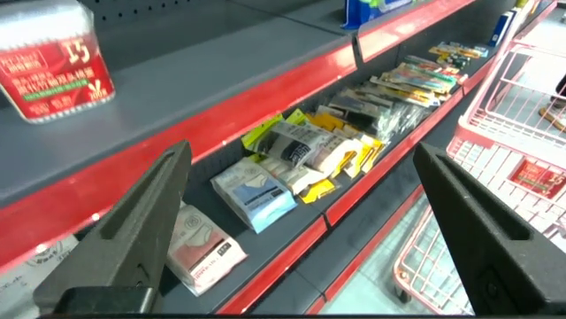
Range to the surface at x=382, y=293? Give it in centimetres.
Its depth is about 106 centimetres.

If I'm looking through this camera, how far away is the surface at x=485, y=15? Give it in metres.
Depth: 1.65 metres.

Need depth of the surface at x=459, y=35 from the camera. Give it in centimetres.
The depth is 148 centimetres.

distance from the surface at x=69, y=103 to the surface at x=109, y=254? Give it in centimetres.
About 26 centimetres apart.

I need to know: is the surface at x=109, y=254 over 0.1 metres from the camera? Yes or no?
no

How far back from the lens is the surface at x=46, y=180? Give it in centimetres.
22 centimetres from the camera.

